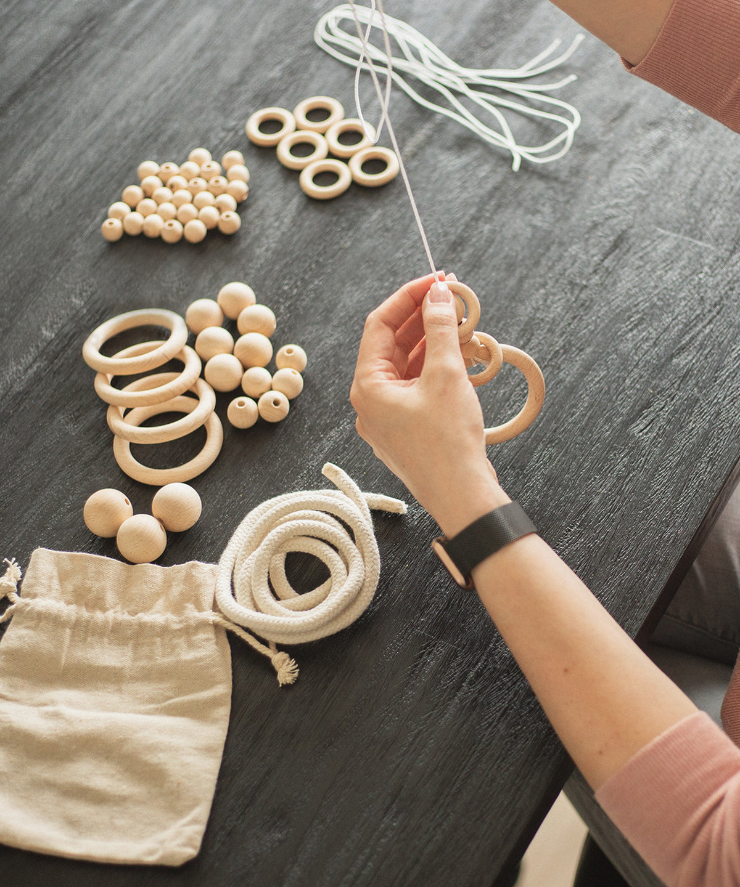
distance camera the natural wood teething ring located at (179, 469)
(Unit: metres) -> That's 0.752 metres.
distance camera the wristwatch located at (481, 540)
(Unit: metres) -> That's 0.618 metres.
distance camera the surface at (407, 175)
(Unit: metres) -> That's 0.960 metres.
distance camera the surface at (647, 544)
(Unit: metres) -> That's 0.706 metres.
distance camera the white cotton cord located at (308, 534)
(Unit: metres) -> That's 0.702 metres.
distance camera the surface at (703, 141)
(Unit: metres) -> That's 0.941 metres.
